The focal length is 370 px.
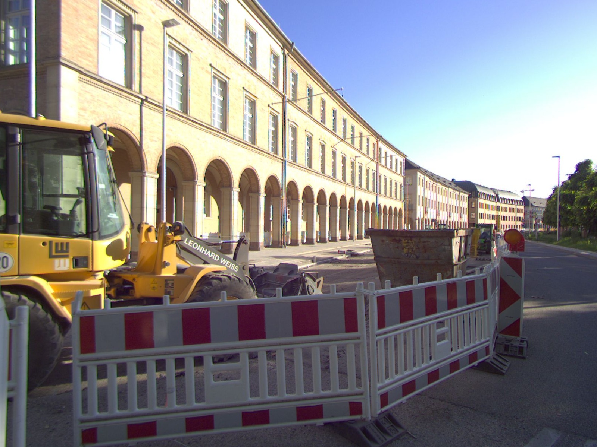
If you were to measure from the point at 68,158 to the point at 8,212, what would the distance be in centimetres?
76

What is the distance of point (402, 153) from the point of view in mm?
63494

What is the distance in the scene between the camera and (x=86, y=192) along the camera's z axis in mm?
4041

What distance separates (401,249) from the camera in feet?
25.9

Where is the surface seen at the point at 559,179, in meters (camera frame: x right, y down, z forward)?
(47.71, -7.67, 66.38)

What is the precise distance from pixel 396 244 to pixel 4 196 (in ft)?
21.6

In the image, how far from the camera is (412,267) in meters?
8.01

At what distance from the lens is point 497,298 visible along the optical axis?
492 centimetres

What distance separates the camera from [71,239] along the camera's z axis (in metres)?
3.93

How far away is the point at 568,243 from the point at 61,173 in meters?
33.7

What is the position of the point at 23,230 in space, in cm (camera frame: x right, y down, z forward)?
(-279, 7, 378)

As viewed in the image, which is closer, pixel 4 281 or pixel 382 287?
pixel 4 281

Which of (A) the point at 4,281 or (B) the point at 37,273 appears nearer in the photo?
(A) the point at 4,281

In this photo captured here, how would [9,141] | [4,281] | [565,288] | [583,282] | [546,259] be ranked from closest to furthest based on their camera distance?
[4,281] → [9,141] → [565,288] → [583,282] → [546,259]

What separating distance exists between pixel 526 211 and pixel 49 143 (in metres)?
60.9

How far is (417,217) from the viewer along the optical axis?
7786 centimetres

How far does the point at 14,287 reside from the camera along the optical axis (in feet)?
12.5

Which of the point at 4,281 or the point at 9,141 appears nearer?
the point at 4,281

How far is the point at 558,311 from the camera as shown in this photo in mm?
6735

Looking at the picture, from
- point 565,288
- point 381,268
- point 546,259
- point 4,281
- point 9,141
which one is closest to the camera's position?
point 4,281

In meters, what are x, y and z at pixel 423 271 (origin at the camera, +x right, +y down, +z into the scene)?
(2.71, 1.01, 7.89)

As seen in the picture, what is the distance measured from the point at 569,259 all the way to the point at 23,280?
847 inches

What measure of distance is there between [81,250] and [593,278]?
1344cm
